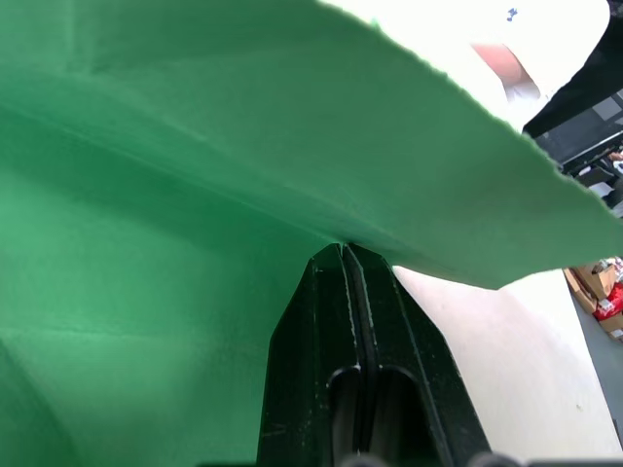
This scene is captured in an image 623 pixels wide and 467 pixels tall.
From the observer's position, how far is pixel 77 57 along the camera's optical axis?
0.074 metres

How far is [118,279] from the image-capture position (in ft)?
0.277

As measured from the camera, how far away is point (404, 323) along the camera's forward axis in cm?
6.5

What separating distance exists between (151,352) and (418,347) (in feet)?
0.183

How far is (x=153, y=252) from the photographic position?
0.089m

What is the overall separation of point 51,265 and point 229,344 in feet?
0.136

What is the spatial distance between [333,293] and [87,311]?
0.173 ft

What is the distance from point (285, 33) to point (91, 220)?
2.32 inches

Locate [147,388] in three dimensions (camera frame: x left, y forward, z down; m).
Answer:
(0.034, 0.079, 0.032)

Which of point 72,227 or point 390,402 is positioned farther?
point 72,227

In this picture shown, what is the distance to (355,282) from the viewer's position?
2.81 inches

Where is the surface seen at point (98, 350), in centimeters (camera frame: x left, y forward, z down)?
(4.4, 7.8, 2.4)

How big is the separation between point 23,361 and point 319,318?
5.7 centimetres

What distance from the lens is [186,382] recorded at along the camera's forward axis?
8.2cm

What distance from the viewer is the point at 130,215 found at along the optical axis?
8.9 centimetres

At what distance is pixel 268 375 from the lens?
60 mm

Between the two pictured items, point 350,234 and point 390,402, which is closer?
point 390,402

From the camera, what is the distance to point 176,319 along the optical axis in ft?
0.283

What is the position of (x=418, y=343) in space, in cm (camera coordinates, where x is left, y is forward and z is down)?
(-1.7, 6.2, 1.8)

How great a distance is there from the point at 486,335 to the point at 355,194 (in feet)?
0.459
